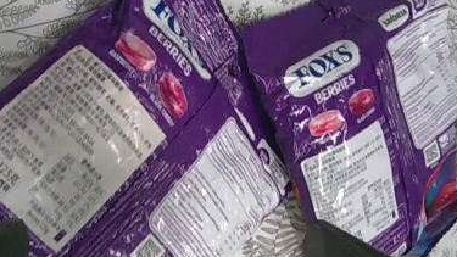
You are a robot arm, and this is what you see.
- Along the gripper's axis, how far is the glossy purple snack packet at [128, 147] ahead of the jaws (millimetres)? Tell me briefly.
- About 37 millimeters, forward only.
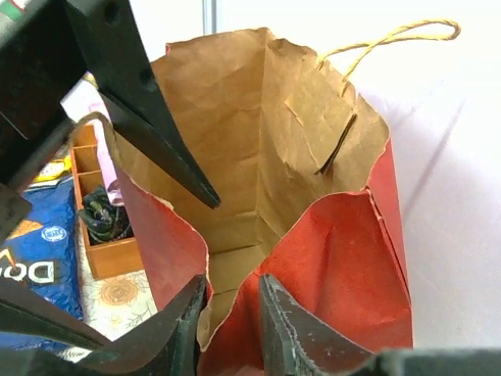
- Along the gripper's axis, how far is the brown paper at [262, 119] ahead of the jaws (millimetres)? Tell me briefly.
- About 259 millimeters, forward only.
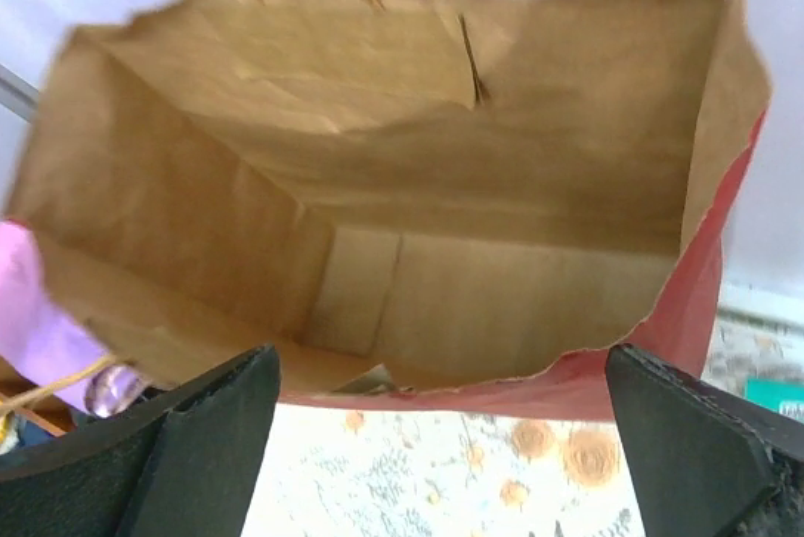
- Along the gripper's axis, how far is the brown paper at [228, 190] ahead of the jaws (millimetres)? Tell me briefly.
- About 214 millimeters, forward only.
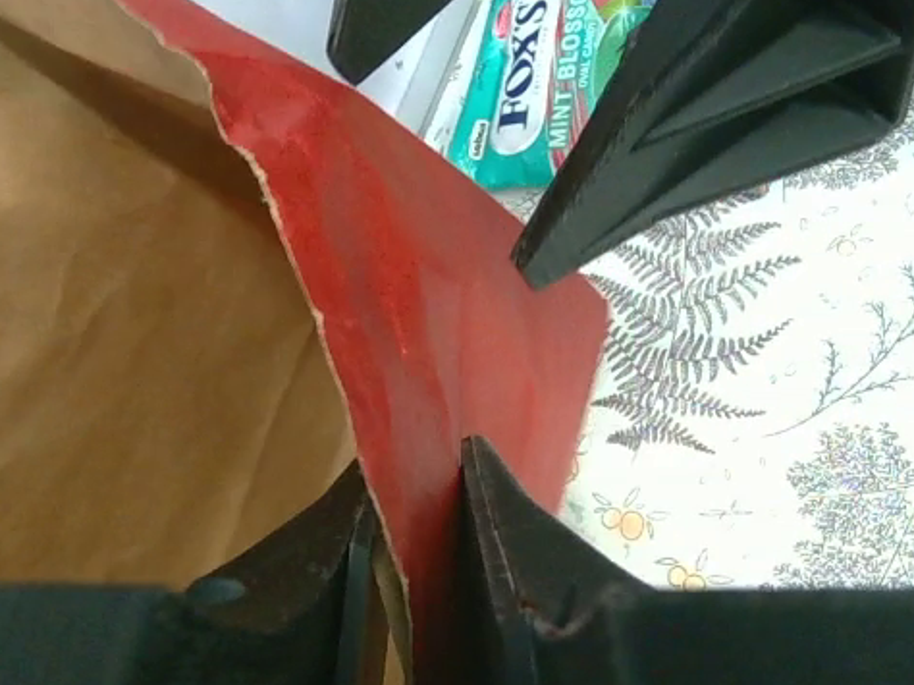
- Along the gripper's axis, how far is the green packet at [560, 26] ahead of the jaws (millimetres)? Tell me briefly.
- About 304 millimeters, forward only.
